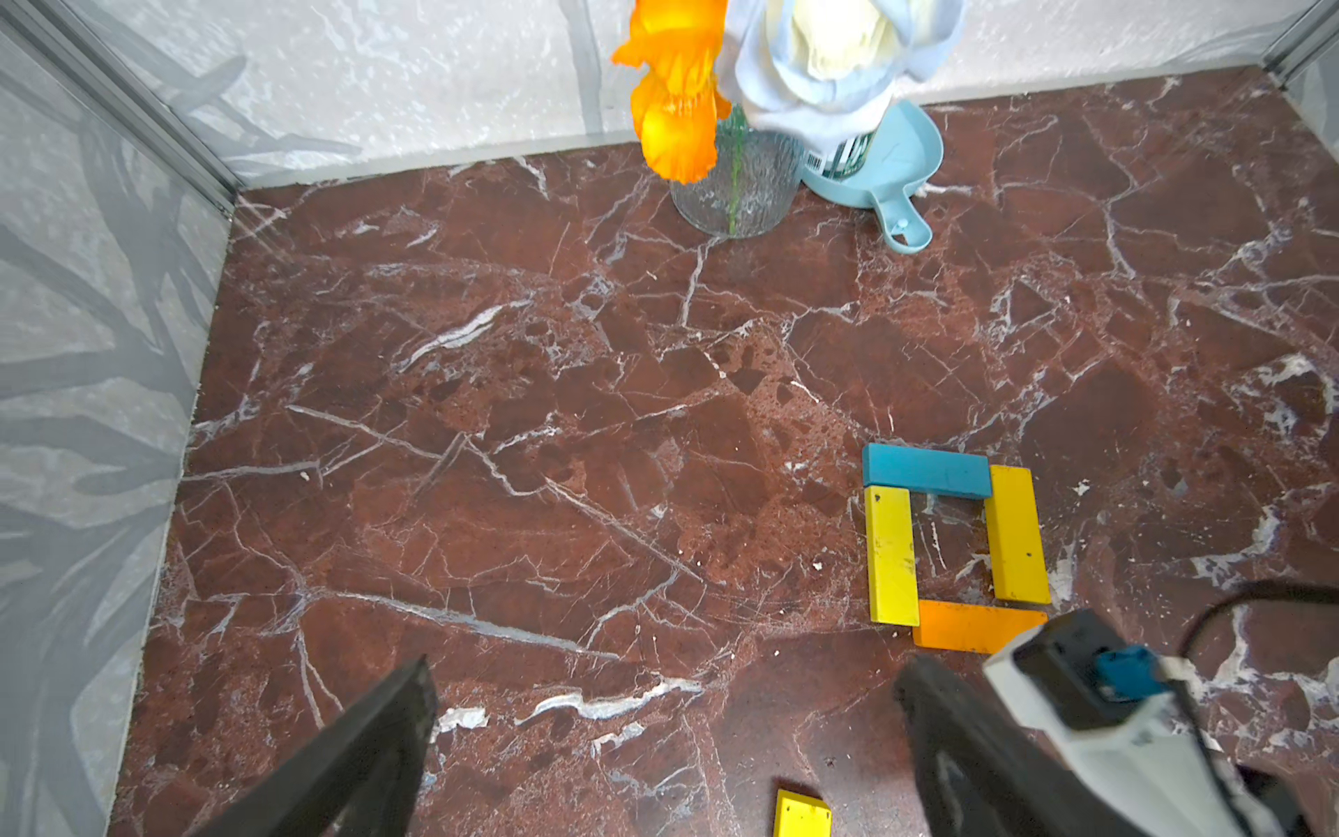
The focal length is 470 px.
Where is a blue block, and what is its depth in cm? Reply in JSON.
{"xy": [932, 472], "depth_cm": 35.5}
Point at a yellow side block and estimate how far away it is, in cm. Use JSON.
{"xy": [802, 812], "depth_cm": 28.3}
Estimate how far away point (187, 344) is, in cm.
44.7
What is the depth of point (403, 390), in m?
0.394
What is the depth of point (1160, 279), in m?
0.430
